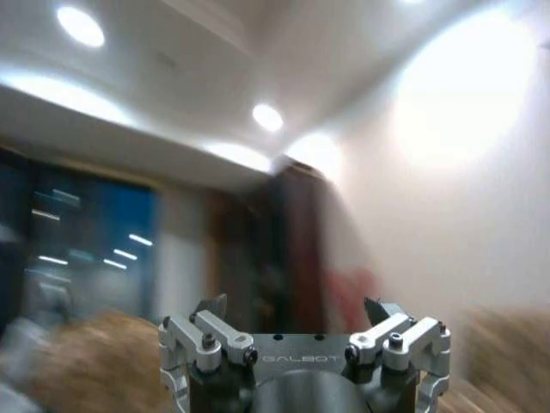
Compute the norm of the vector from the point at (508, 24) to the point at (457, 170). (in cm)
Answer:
61.7 centimetres
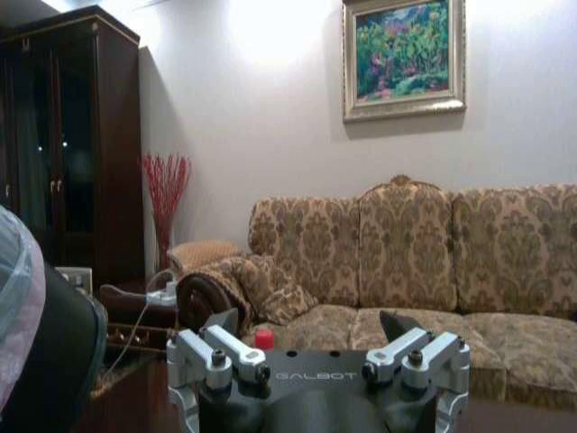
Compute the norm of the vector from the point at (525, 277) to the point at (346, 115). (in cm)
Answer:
127.7 centimetres
